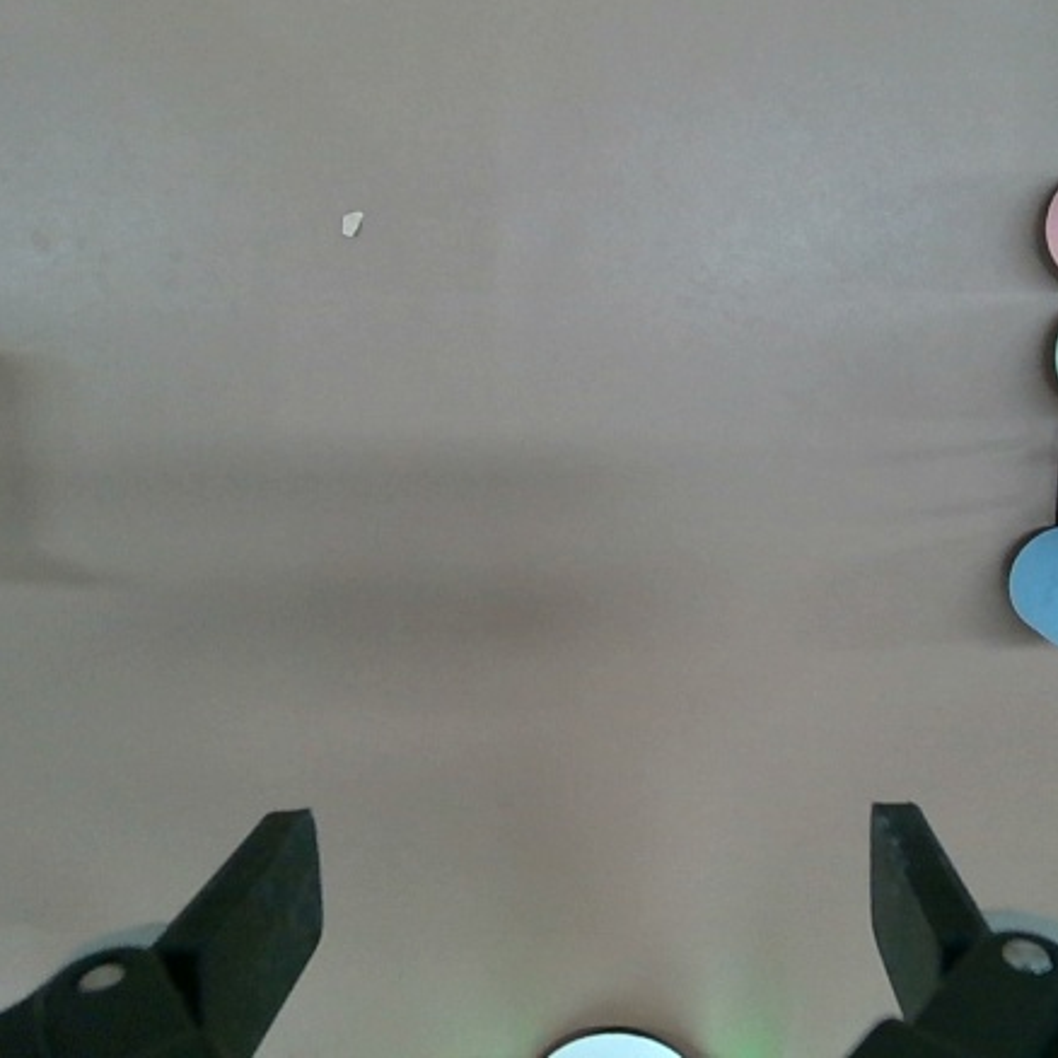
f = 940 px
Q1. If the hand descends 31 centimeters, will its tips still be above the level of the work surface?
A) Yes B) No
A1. A

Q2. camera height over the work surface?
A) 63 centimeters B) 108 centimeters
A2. A

